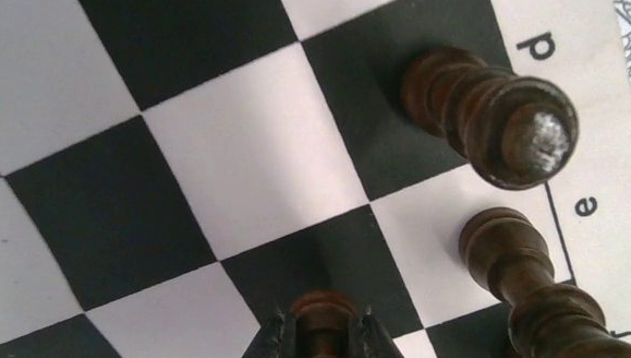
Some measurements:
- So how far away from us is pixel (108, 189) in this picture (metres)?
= 0.105
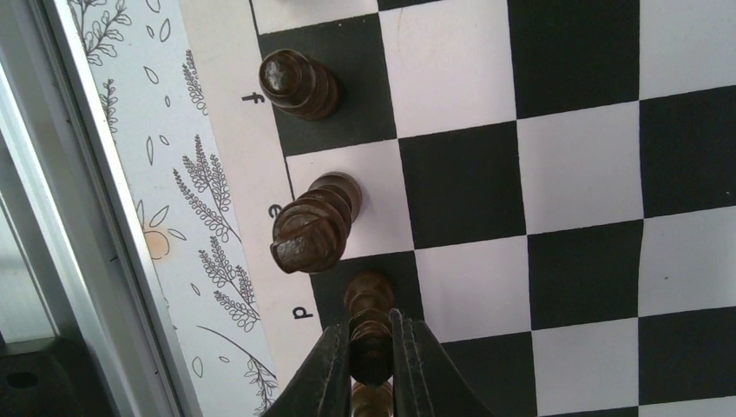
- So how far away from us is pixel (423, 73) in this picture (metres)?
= 0.112
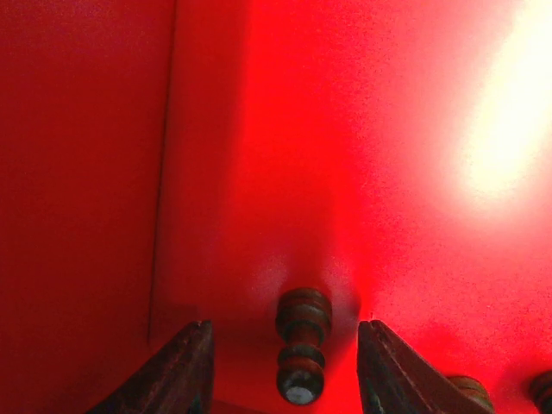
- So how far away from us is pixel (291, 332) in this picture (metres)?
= 0.092
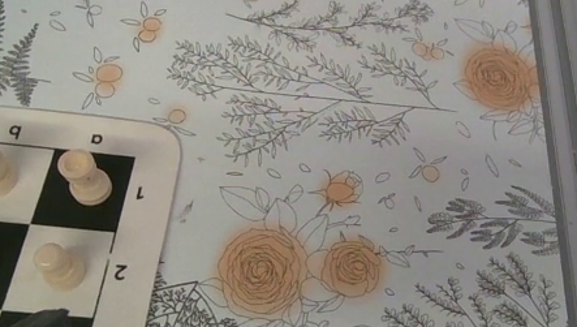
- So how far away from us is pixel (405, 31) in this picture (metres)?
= 0.320
